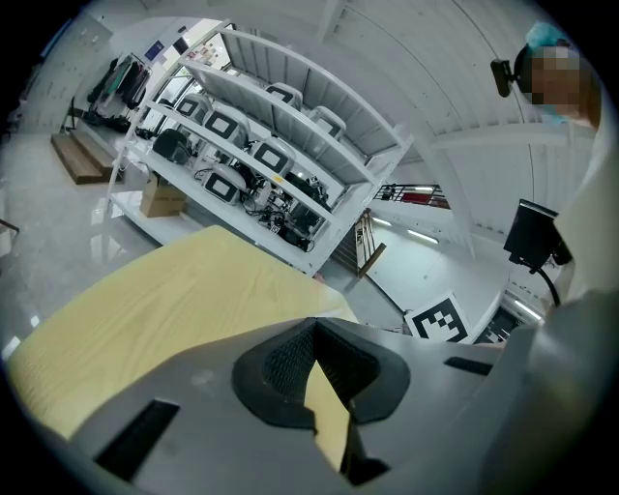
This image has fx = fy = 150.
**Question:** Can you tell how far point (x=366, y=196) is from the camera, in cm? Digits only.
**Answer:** 102.7

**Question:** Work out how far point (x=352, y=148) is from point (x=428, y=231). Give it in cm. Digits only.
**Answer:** 404.2

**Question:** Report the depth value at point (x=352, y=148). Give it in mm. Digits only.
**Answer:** 1393

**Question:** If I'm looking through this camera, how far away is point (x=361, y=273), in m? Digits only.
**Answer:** 4.178

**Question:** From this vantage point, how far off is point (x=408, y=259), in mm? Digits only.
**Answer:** 4245

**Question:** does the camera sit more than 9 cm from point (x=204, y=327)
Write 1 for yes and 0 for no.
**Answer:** 1

